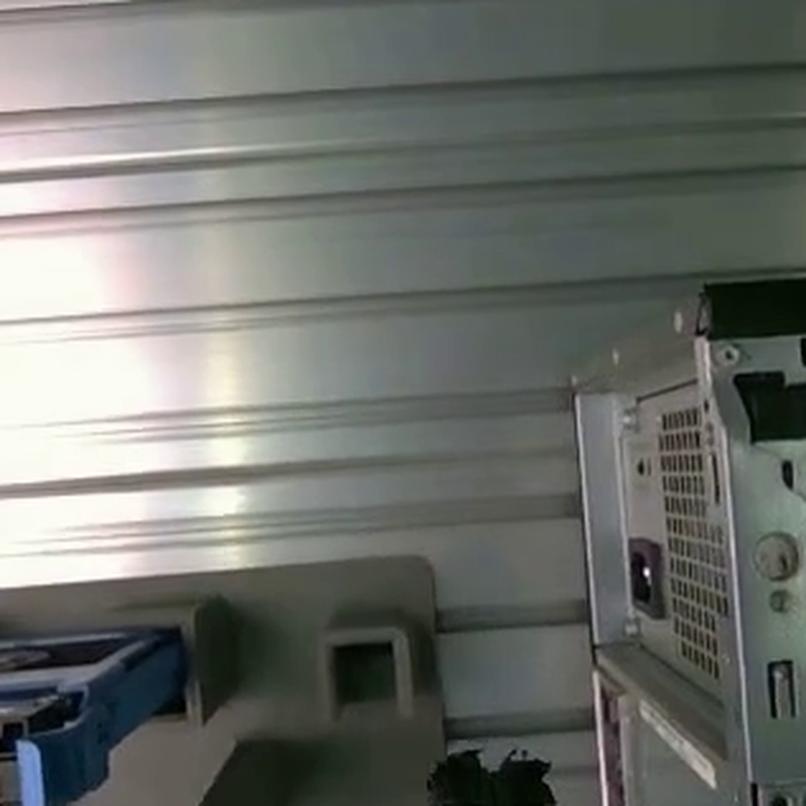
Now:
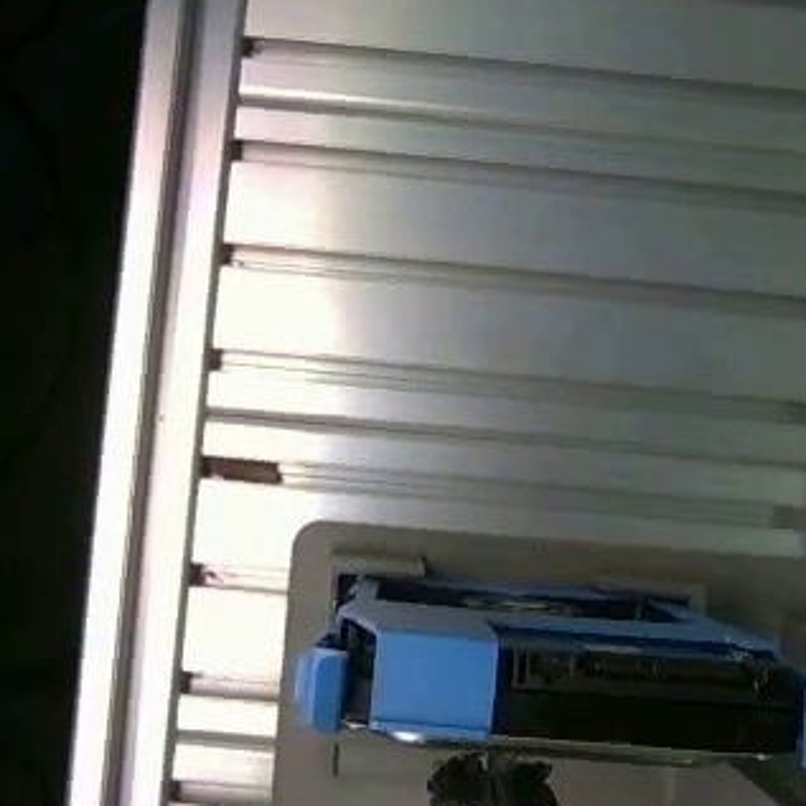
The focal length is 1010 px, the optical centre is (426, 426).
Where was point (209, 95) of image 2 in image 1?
out of view
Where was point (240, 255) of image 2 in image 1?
out of view
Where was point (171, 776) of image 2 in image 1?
out of view
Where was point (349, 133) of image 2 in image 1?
out of view
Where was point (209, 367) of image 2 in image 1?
out of view
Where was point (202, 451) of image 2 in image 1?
out of view
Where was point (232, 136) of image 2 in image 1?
out of view
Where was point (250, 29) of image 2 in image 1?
out of view
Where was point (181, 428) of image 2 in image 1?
out of view
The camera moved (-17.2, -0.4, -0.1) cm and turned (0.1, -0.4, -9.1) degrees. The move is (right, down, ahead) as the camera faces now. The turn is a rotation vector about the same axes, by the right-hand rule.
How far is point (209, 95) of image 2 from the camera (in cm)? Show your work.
In image 1: out of view, so can't triangulate
Depth ≈ 37.5 cm
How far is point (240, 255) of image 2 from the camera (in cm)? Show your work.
In image 1: out of view, so can't triangulate
Depth ≈ 38.0 cm
